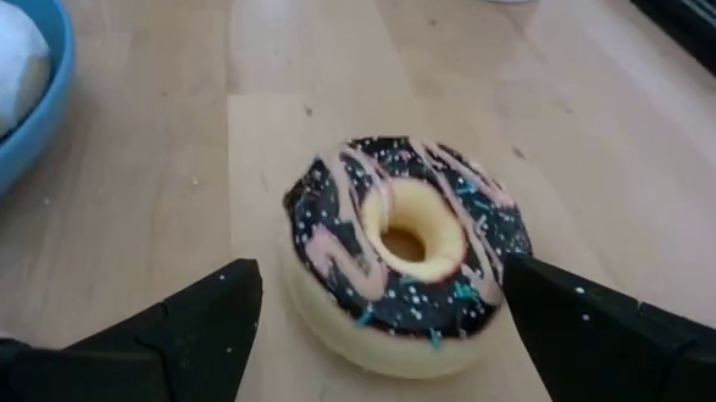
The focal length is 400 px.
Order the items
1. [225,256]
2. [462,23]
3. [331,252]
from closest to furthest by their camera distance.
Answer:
[331,252], [225,256], [462,23]

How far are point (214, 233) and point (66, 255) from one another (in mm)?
43

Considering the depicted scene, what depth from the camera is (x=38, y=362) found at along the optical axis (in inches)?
1.43

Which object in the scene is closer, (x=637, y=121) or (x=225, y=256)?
(x=225, y=256)

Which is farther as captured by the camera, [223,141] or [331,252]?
[223,141]

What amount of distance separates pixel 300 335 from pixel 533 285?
0.209 feet

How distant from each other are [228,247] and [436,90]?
4.72 inches

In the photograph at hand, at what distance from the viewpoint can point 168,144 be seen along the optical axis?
0.478 feet

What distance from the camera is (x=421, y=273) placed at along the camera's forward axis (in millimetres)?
98

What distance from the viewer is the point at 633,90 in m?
0.211

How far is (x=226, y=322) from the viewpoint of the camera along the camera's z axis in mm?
79

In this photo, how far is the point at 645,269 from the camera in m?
0.145

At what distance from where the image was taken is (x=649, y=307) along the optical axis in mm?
74

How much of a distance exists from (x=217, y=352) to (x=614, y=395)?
0.073 m

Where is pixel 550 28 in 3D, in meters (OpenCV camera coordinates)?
(0.114, -0.103, 0.236)

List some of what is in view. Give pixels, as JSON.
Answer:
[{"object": "chocolate donut", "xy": [400, 250]}]

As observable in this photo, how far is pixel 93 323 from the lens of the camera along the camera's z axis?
10.6 cm

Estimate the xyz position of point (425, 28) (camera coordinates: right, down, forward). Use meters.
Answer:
(0.037, -0.095, 0.217)
